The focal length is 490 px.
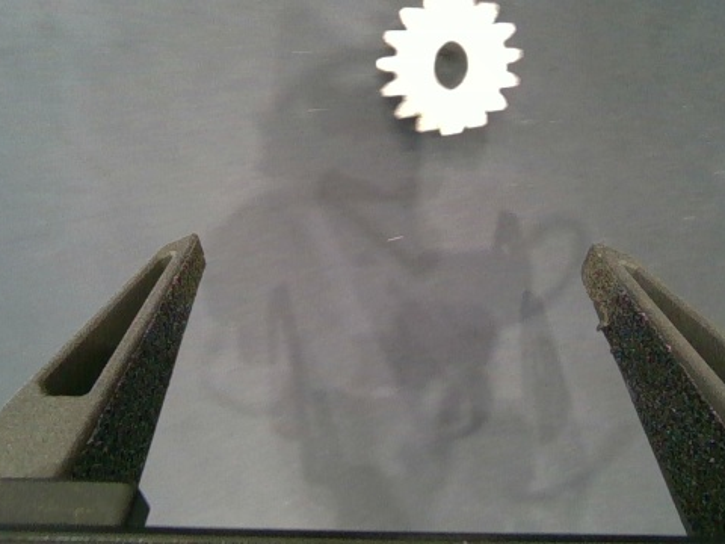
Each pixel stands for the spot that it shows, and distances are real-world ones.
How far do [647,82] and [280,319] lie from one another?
0.555 feet

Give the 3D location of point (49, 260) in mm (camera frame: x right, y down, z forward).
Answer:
(-125, -5, 192)

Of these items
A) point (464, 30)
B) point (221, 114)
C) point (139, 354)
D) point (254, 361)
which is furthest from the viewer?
point (254, 361)

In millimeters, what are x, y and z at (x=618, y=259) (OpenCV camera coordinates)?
(60, -3, 116)

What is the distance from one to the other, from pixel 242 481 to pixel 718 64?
10.37 inches

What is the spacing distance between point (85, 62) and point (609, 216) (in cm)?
20.7

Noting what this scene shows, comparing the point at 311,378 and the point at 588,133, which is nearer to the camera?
the point at 588,133

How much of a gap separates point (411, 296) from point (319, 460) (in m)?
0.09

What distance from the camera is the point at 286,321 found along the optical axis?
207 millimetres

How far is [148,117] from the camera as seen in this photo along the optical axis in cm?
17.7

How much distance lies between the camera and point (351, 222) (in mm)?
195

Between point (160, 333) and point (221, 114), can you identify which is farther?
point (221, 114)

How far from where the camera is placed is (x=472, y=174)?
0.19m

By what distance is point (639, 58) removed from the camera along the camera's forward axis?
18.0cm

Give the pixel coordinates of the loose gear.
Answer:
(450,67)

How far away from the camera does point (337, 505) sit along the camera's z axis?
23.9cm

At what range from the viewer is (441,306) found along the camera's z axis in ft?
0.68

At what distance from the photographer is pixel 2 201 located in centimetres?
18.4
